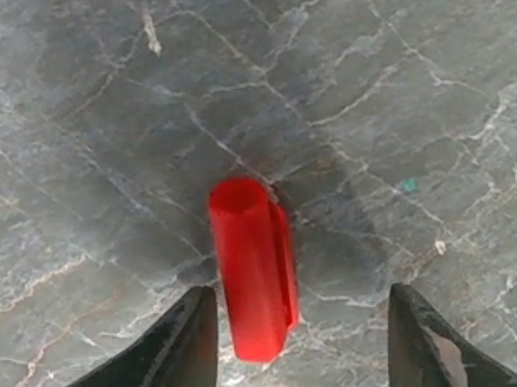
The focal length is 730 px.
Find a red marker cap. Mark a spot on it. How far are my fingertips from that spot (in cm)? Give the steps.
Where the fingertips would meet: pixel (301, 300), depth ~ 14.9 cm
Red marker cap: pixel (255, 268), depth ~ 13.9 cm
Forward = object depth - fingertip depth = 13.9 - 14.9 = -1.0 cm
Right of the fingertips ~ -0.9 cm
Down from the fingertips ~ -0.7 cm
Straight-line distance = sqrt(forward**2 + right**2 + down**2) = sqrt((-1.0)**2 + (-0.9)**2 + (-0.7)**2) = 1.5 cm
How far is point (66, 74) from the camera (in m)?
0.120
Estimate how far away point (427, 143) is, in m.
0.133
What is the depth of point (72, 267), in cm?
14.9
